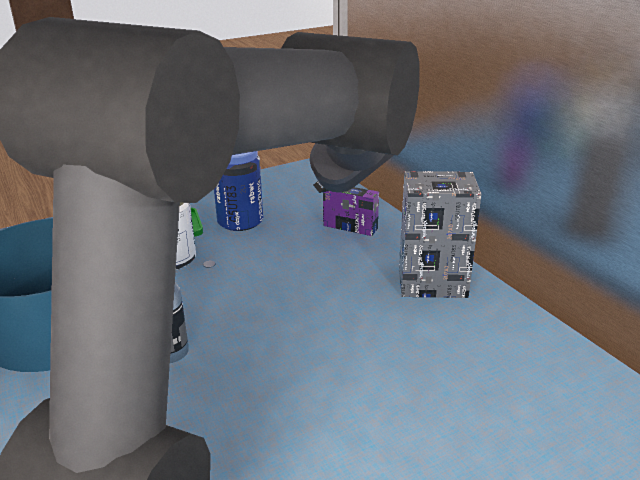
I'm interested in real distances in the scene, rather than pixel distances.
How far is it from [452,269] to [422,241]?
6.4 cm

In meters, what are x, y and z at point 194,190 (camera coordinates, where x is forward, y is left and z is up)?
(0.390, 0.075, 0.029)

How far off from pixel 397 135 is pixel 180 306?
14.82 inches

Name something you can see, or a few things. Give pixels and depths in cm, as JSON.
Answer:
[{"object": "box", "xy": [352, 210], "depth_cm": 109.9}]

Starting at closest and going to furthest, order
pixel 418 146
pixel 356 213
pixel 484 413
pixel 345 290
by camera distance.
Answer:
pixel 484 413, pixel 345 290, pixel 356 213, pixel 418 146

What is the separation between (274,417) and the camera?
747mm

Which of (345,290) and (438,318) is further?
(345,290)

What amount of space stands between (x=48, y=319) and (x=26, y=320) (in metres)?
0.024

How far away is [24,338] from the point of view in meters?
0.791

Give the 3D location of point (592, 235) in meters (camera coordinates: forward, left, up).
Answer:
(0.909, -0.379, 0.006)

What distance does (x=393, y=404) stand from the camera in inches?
30.05

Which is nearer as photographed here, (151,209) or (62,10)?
(151,209)

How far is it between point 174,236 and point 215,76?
0.334 ft

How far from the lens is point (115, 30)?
366 mm

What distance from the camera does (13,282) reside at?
936 mm

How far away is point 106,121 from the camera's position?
34.4 cm

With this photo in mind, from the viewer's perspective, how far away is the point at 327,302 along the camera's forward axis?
942mm

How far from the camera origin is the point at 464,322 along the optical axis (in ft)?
2.945
